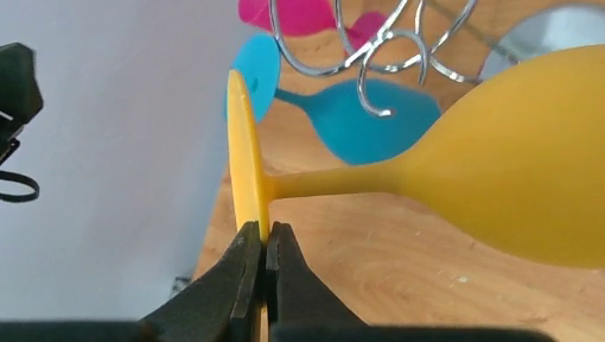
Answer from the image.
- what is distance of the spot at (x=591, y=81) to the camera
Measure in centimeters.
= 15.4
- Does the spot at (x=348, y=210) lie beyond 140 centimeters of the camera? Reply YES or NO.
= NO
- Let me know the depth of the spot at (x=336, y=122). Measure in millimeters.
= 400
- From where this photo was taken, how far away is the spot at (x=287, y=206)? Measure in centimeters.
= 71.3
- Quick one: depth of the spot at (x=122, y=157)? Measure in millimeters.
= 846
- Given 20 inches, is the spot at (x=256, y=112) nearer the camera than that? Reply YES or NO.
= YES
